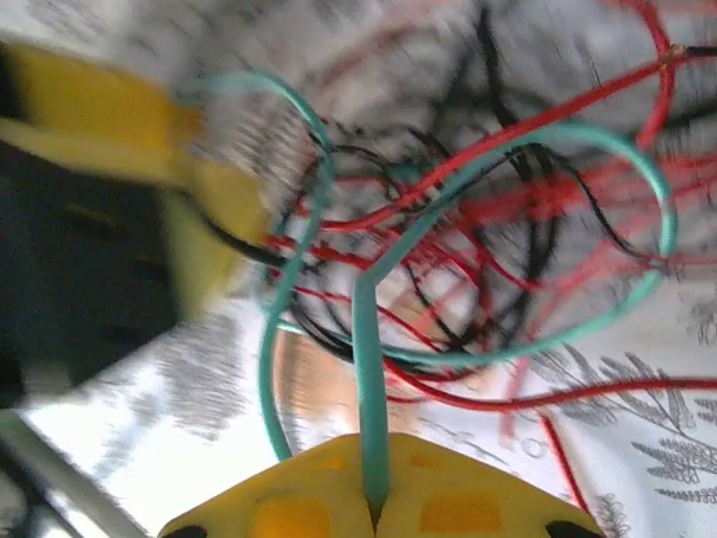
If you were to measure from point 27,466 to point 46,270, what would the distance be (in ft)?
0.946

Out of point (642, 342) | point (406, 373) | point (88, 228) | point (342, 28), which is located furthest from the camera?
point (342, 28)

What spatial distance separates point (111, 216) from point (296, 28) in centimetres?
16.1

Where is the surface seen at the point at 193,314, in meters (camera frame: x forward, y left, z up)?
(0.132, 0.040, -0.011)

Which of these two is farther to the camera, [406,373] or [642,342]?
[406,373]

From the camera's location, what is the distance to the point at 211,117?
262 millimetres

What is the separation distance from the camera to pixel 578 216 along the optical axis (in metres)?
0.171

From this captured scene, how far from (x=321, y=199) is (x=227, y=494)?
6.42 inches

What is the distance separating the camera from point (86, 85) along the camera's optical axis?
0.182 metres

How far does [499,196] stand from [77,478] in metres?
0.275

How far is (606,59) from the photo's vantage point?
16.9 centimetres

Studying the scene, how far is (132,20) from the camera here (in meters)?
0.300

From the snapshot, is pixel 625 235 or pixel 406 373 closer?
pixel 625 235

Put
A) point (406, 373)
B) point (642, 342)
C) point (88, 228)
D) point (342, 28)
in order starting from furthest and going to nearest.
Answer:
point (342, 28) → point (406, 373) → point (642, 342) → point (88, 228)

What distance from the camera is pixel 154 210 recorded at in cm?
11.4

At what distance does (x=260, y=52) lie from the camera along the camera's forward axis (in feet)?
0.812

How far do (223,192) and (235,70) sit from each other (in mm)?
150

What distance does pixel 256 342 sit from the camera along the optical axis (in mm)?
239

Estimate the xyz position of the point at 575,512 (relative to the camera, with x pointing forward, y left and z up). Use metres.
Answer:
(0.066, -0.026, -0.030)

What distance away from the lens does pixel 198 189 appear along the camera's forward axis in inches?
4.79

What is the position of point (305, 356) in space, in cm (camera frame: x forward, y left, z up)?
(22.4, 2.2, -3.6)

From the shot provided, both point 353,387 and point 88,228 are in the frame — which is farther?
point 353,387

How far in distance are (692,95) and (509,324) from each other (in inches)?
3.48
